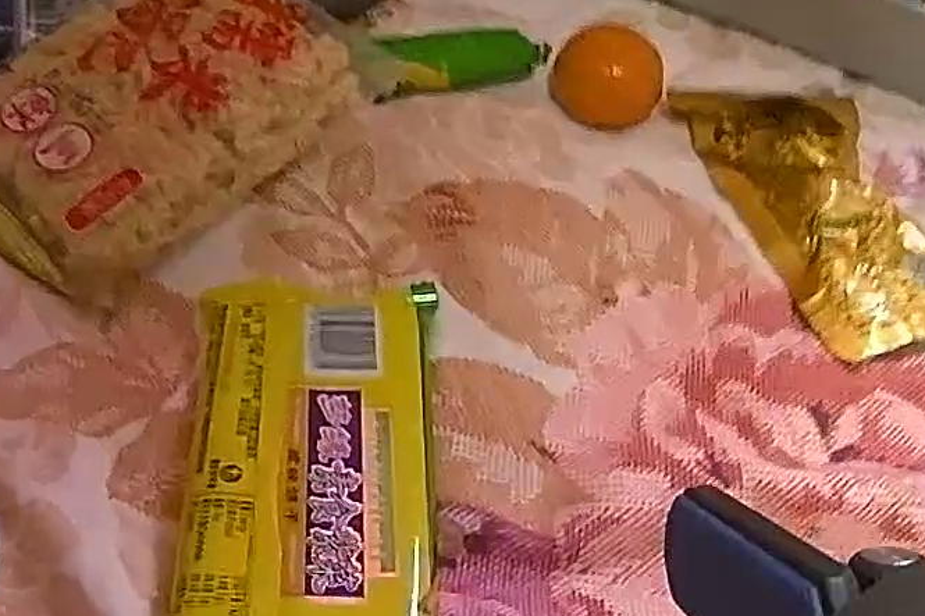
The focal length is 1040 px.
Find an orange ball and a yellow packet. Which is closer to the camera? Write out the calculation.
Orange ball: at (607, 81), depth: about 30.4 cm
Yellow packet: at (305, 526), depth: about 20.3 cm
Comparison: 20.3 < 30.4
Closer: yellow packet
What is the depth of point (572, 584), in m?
0.209
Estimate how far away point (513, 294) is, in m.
0.261
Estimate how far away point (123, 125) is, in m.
0.269
